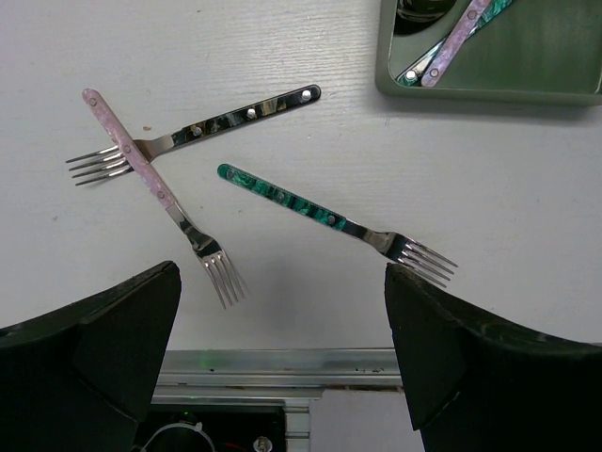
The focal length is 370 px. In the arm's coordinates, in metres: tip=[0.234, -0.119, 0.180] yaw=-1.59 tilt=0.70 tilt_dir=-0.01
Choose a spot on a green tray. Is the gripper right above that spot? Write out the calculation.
Green tray: pixel (536, 54)
Going straight down, the gripper lands at: (291, 211)
Offset right in the image ≈ 0.191 m
Offset up in the image ≈ 0.126 m
Image right, in the arm's axes = (cos(yaw), sin(yaw)) = (cos(-1.59), sin(-1.59)) = (-0.019, -1.000)
Image up, in the arm's axes = (-sin(yaw), cos(yaw)) = (1.000, -0.019)
Move = offset right * image right + offset up * image up = 0.191 * (-0.019, -1.000) + 0.126 * (1.000, -0.019) = (0.122, -0.193) m
New position = tip + move = (0.234, -0.119) + (0.122, -0.193) = (0.356, -0.312) m
Distance to move = sqrt(0.122^2 + (-0.193)^2) = 0.228 m
Lined up (within 0.02 m)? 0.228 >= 0.02, so no
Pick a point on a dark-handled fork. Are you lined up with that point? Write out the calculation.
Dark-handled fork: pixel (105, 164)
Going straight down, the gripper lands at: (291, 211)
Offset right in the image ≈ -0.161 m
Offset up in the image ≈ 0.041 m
Image right, in the arm's axes = (cos(yaw), sin(yaw)) = (cos(-1.59), sin(-1.59)) = (-0.019, -1.000)
Image up, in the arm's axes = (-sin(yaw), cos(yaw)) = (1.000, -0.019)
Move = offset right * image right + offset up * image up = -0.161 * (-0.019, -1.000) + 0.041 * (1.000, -0.019) = (0.044, 0.160) m
New position = tip + move = (0.234, -0.119) + (0.044, 0.160) = (0.278, 0.041) m
Distance to move = sqrt(0.044^2 + 0.160^2) = 0.166 m
Lined up (within 0.02 m)? 0.166 >= 0.02, so no
